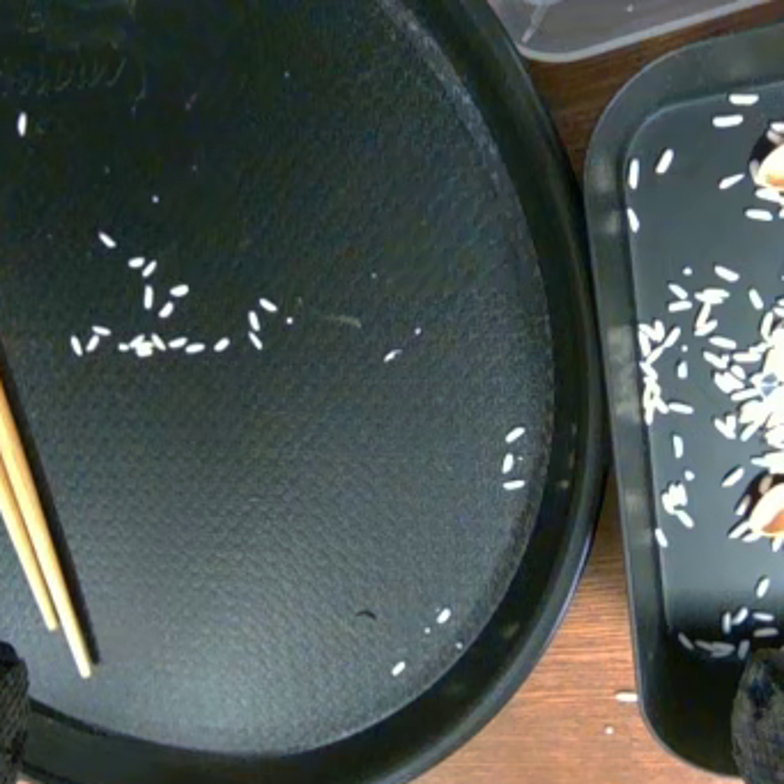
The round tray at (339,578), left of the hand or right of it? left
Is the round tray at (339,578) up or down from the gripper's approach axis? down
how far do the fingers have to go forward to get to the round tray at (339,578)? 5.6 inches
